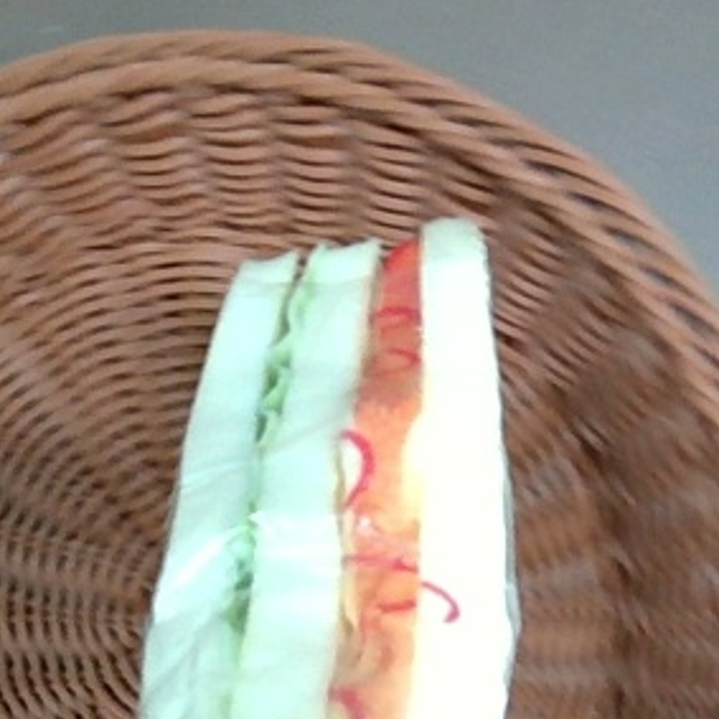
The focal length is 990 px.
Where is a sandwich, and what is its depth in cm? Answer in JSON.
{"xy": [341, 598], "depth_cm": 12.9}
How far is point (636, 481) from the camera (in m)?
0.260
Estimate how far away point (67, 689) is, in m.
0.274
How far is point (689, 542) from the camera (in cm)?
25.0
